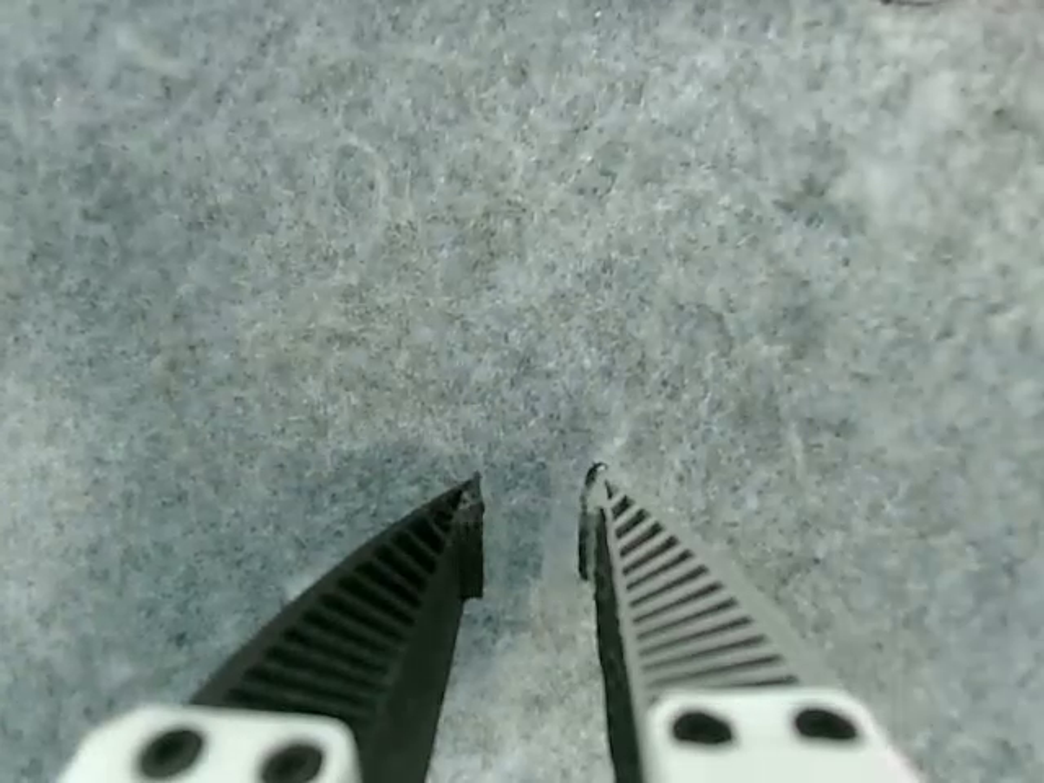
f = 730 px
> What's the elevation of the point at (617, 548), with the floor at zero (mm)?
30 mm
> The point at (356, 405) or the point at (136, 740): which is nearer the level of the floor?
the point at (356, 405)
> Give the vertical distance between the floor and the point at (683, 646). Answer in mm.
49 mm
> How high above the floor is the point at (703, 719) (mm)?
60 mm
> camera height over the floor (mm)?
134 mm
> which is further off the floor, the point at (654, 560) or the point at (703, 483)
the point at (654, 560)
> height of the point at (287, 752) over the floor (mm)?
71 mm
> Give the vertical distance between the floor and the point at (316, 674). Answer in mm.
57 mm
